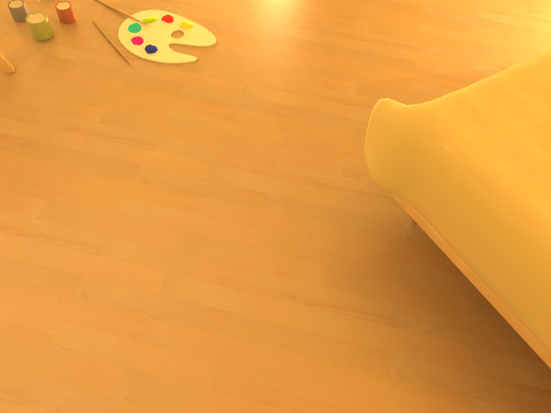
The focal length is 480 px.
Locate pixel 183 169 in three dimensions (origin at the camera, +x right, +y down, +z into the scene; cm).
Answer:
(-28, -11, 146)

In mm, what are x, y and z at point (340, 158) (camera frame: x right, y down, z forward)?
(209, -154, 1529)

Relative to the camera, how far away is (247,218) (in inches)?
53.9

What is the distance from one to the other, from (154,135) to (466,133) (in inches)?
37.2

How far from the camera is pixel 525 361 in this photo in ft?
3.87

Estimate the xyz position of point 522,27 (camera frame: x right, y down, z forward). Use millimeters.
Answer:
(1057, -767, 2040)

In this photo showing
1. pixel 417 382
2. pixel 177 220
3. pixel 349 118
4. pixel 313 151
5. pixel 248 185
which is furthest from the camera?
pixel 349 118

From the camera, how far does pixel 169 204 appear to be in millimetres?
1380

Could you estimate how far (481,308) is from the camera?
1.26 m

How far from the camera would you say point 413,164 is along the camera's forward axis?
1.04 m

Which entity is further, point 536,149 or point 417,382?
point 417,382

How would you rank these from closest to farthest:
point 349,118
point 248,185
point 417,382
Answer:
point 417,382, point 248,185, point 349,118

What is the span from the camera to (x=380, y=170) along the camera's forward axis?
3.62 feet

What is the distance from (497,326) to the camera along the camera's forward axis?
1.23m

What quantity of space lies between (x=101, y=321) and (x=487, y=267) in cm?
89

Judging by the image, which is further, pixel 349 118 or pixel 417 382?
pixel 349 118

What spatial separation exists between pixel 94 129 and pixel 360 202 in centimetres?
87

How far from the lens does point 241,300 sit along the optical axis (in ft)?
4.00

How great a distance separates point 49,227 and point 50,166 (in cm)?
22

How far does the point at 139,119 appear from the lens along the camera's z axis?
157 centimetres

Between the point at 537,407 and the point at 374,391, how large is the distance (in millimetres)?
384

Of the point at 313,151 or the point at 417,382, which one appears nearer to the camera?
the point at 417,382

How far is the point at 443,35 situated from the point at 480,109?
1048mm
